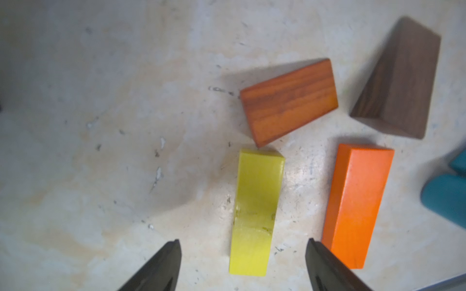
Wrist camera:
teleop here, will the reddish-brown wedge at <288, 101> fit between the pads at 0.017 m open?
[A] No
[B] Yes
A
Checking: how far is the dark brown wedge at <403, 80> from the orange bar at <357, 204>?
[A] 0.037 m
[B] 0.072 m
[C] 0.019 m
B
Depth reading at the yellow bar at <256, 211>?
[A] 0.182 m
[B] 0.101 m
B
Length of the straight line joining the yellow bar at <256, 211> and the reddish-brown wedge at <288, 101>?
[A] 0.115 m
[B] 0.063 m
B
